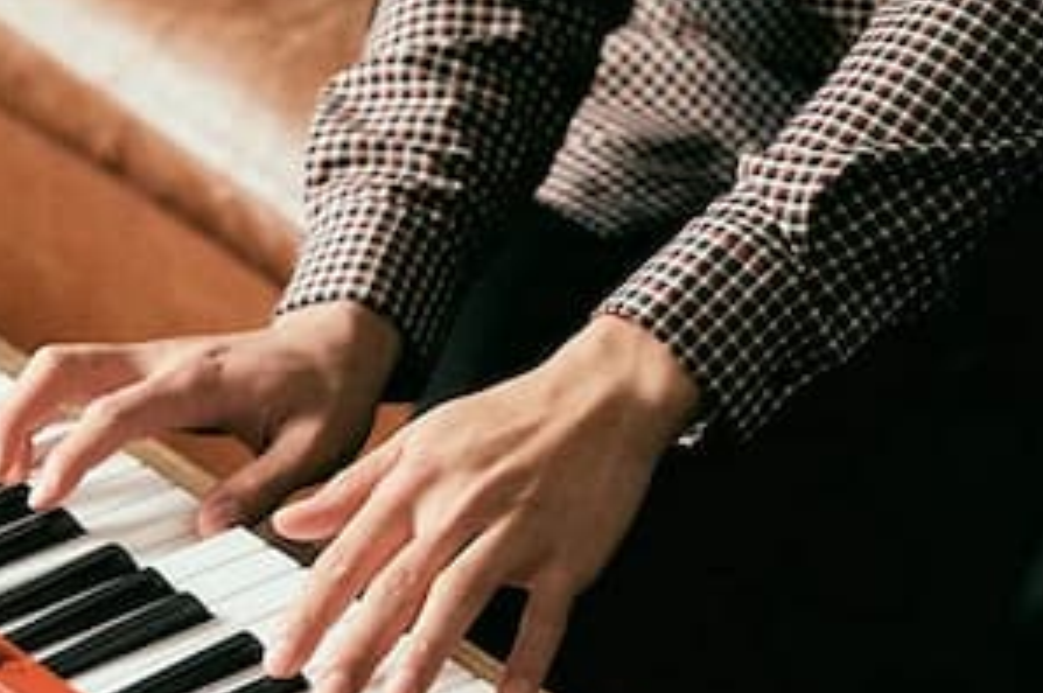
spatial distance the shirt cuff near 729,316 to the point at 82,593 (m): 0.29
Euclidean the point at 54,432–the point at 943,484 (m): 0.39
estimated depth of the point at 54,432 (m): 1.63
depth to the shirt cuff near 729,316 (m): 1.62
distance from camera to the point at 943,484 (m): 1.73
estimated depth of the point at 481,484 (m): 1.53
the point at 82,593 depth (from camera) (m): 1.55
